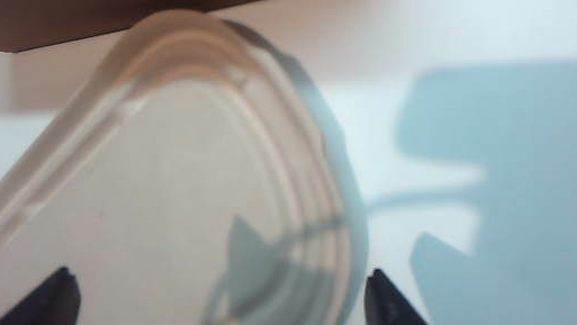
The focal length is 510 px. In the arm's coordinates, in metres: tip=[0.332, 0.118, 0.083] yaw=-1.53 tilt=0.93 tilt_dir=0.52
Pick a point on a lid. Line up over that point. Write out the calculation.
Lid: at (176, 192)
Spot straight below the gripper: (344, 266)
Offset right in the image ~ -0.064 m
Offset up in the image ~ 0.020 m
Image right, in the arm's axes = (cos(yaw), sin(yaw)) = (cos(-1.53), sin(-1.53)) = (0.041, -0.999)
Image up, in the arm's axes = (-sin(yaw), cos(yaw)) = (0.999, 0.041)
Move = offset right * image right + offset up * image up = -0.064 * (0.041, -0.999) + 0.020 * (0.999, 0.041) = (0.017, 0.065) m
Target = tip + move = (0.332, 0.118) + (0.017, 0.065) = (0.349, 0.183) m
Length of the move = sqrt(0.017**2 + 0.065**2) = 0.067 m
Lined up before the move (within 0.02 m)? 0.067 >= 0.02, so no
